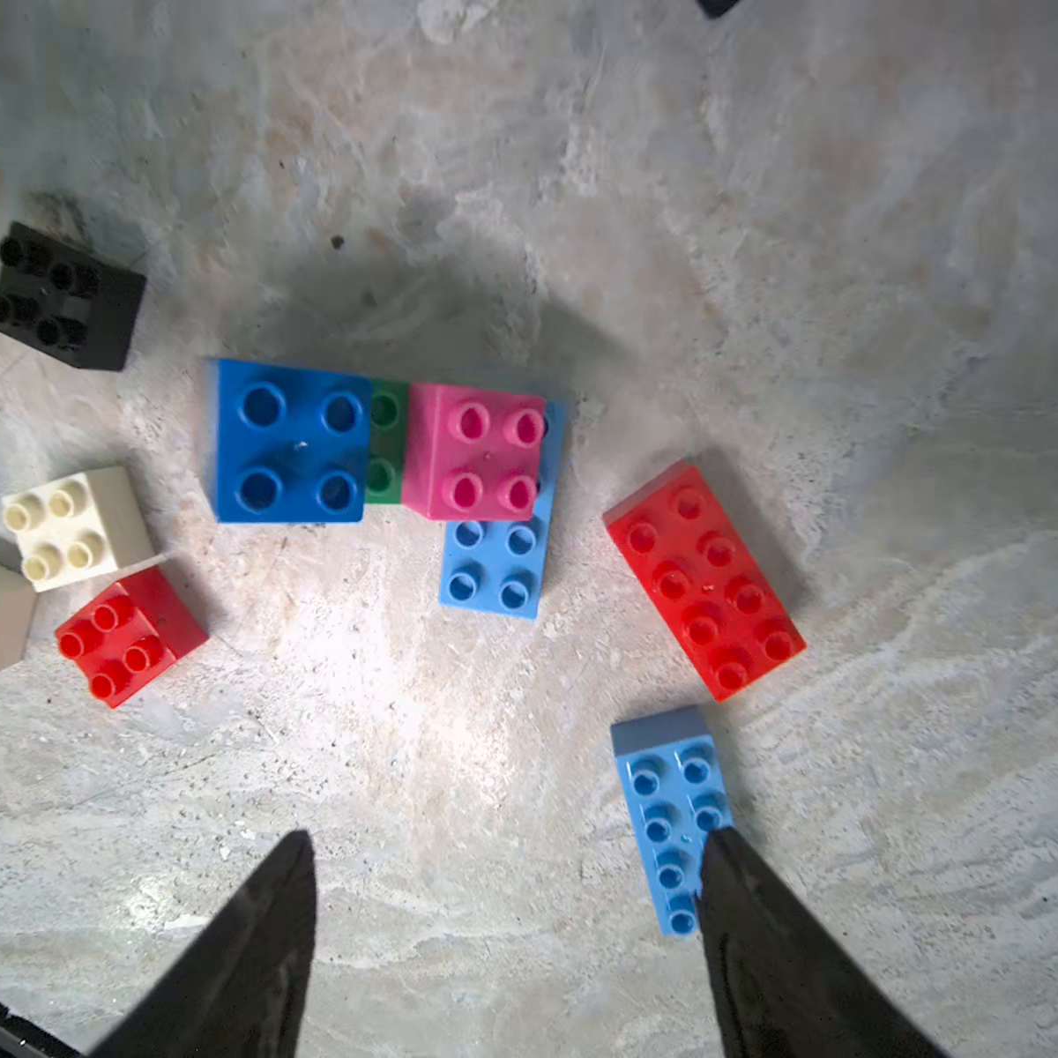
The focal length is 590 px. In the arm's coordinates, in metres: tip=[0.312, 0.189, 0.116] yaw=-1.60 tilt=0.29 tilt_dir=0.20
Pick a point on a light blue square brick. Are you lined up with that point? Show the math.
Light blue square brick: at (494, 569)
Where the gripper would land: (524, 617)
Offset right in the image ≈ -0.009 m
Offset up in the image ≈ 0.021 m
Image right, in the arm's axes = (cos(yaw), sin(yaw)) = (cos(-1.60), sin(-1.60)) = (-0.029, -1.000)
Image up, in the arm's axes = (-sin(yaw), cos(yaw)) = (1.000, -0.029)
Move = offset right · image right + offset up · image up = -0.009 · (-0.029, -1.000) + 0.021 · (1.000, -0.029) = (0.021, 0.008) m
Goal = tip + move = (0.312, 0.189) + (0.021, 0.008) = (0.333, 0.197) m
Distance to move = √(0.021² + 0.008²) = 0.022 m
Lined up (within 0.02 m)? 0.022 ≥ 0.02, so no
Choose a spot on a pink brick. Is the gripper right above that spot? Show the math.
Pink brick: at (476, 449)
Where the gripper would land: (524, 617)
Offset right in the image ≈ -0.012 m
Offset up in the image ≈ 0.057 m
Image right, in the arm's axes = (cos(yaw), sin(yaw)) = (cos(-1.60), sin(-1.60)) = (-0.029, -1.000)
Image up, in the arm's axes = (-sin(yaw), cos(yaw)) = (1.000, -0.029)
Move = offset right · image right + offset up · image up = -0.012 · (-0.029, -1.000) + 0.057 · (1.000, -0.029) = (0.057, 0.010) m
Goal = tip + move = (0.312, 0.189) + (0.057, 0.010) = (0.369, 0.199) m
Distance to move = √(0.057² + 0.010²) = 0.058 m
Lined up (within 0.02 m)? 0.058 ≥ 0.02, so no
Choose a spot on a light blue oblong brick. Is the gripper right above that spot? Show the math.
Light blue oblong brick: at (667, 808)
Where the gripper would land: (524, 617)
Offset right in the image ≈ 0.048 m
Offset up in the image ≈ -0.052 m
Image right, in the arm's axes = (cos(yaw), sin(yaw)) = (cos(-1.60), sin(-1.60)) = (-0.029, -1.000)
Image up, in the arm's axes = (-sin(yaw), cos(yaw)) = (1.000, -0.029)
Move = offset right · image right + offset up · image up = 0.048 · (-0.029, -1.000) + (-0.052) · (1.000, -0.029) = (-0.053, -0.046) m
Goal = tip + move = (0.312, 0.189) + (-0.053, -0.046) = (0.259, 0.143) m
Distance to move = √((-0.053)² + (-0.046)²) = 0.070 m
Lined up (within 0.02 m)? 0.070 ≥ 0.02, so no
